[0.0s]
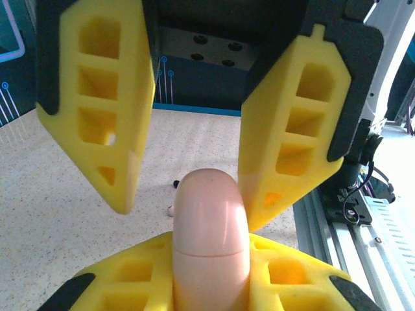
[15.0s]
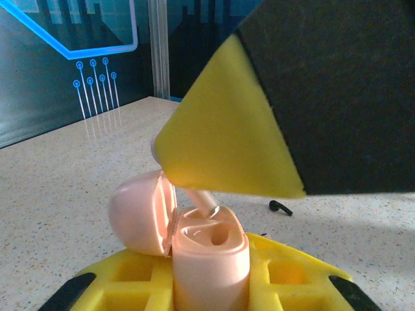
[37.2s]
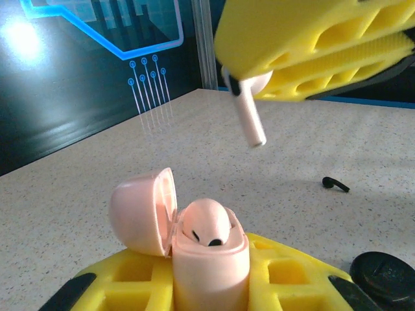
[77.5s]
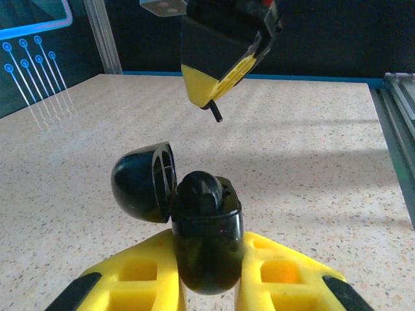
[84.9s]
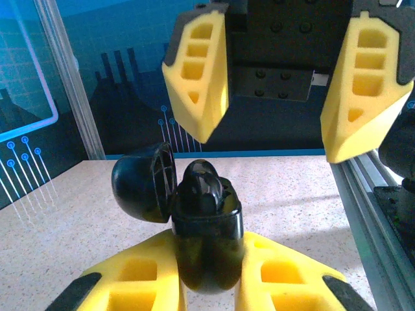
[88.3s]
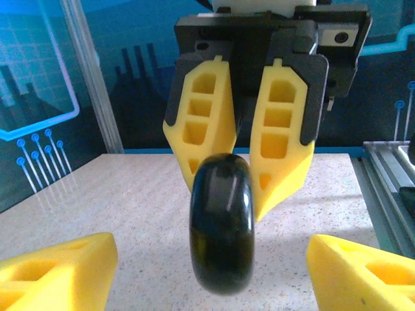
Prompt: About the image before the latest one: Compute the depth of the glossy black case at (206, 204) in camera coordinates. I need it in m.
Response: Somewhere near 0.064 metres.

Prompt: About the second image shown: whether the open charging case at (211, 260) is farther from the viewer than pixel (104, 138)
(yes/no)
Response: No.

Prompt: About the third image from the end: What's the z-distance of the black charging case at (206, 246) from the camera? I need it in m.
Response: 0.063 metres from the camera.

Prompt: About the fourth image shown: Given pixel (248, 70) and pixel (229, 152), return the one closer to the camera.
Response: The closer one is pixel (248, 70).

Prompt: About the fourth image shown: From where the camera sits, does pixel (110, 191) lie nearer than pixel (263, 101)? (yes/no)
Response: Yes.

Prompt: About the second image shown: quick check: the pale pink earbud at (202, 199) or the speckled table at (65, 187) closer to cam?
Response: the pale pink earbud

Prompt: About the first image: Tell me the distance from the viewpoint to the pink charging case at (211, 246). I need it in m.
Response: The depth is 0.058 metres.

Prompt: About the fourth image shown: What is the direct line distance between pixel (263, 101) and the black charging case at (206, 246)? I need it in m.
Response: Somewhere around 0.440 metres.

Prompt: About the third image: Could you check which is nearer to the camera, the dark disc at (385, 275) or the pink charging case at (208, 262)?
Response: The pink charging case, it seems.

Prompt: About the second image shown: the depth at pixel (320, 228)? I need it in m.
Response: It's about 0.315 metres away.

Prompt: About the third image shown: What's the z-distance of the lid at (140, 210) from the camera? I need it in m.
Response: Its depth is about 0.059 metres.

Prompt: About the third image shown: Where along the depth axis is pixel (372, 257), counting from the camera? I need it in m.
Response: Looks like 0.207 metres.

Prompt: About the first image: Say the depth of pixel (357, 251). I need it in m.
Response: About 0.356 metres from the camera.

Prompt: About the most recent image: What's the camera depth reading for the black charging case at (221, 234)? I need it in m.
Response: Roughly 0.069 metres from the viewpoint.

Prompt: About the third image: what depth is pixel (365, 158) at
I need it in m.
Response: That's 0.364 metres.

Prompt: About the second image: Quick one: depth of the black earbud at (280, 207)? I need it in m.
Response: About 0.336 metres from the camera.

